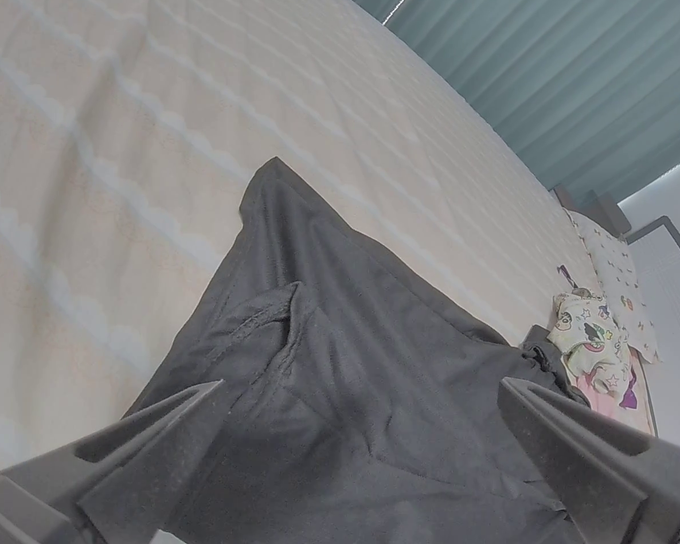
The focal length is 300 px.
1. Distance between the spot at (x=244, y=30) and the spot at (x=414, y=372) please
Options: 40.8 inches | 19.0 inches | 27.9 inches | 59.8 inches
19.0 inches
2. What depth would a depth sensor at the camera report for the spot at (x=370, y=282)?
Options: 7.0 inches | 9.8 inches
9.8 inches
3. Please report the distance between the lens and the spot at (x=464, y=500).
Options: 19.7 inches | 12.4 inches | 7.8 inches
7.8 inches
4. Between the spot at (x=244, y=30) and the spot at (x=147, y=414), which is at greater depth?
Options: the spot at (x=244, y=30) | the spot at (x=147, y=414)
the spot at (x=244, y=30)
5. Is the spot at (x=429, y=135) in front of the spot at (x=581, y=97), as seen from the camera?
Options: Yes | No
Yes
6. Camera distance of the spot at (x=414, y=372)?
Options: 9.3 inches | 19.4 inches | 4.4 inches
9.3 inches
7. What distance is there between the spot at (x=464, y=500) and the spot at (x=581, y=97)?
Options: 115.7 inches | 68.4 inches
68.4 inches
